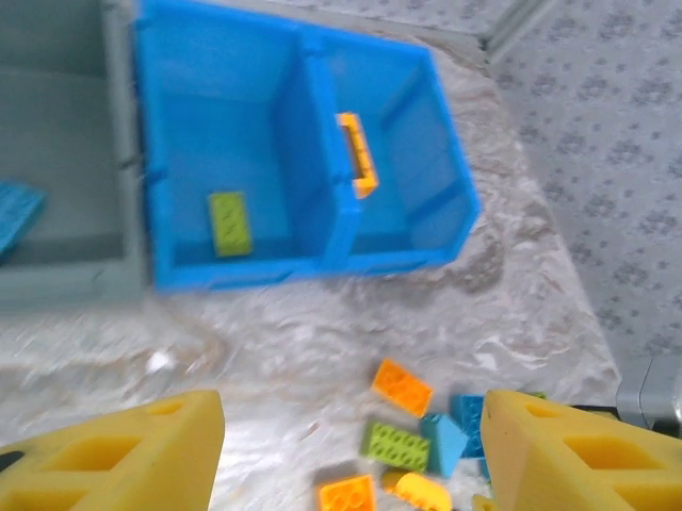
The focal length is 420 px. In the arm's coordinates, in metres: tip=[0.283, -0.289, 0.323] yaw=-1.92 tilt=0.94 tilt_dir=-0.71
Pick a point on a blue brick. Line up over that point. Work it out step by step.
Blue brick: at (16, 213)
Going straight down, the gripper lands at: (191, 430)
Gap right in the image ≈ -0.158 m
Gap up in the image ≈ 0.155 m
Image right, in the arm's axes = (cos(yaw), sin(yaw)) = (cos(-1.92), sin(-1.92)) = (-0.342, -0.940)
Image up, in the arm's axes = (-sin(yaw), cos(yaw)) = (0.940, -0.342)
Move = gap right · image right + gap up · image up = -0.158 · (-0.342, -0.940) + 0.155 · (0.940, -0.342) = (0.200, 0.096) m
Target = tip + move = (0.283, -0.289) + (0.200, 0.096) = (0.483, -0.193) m
Distance to move = √(0.200² + 0.096²) = 0.222 m
Lined up before the move (within 0.02 m)? 0.222 ≥ 0.02, so no
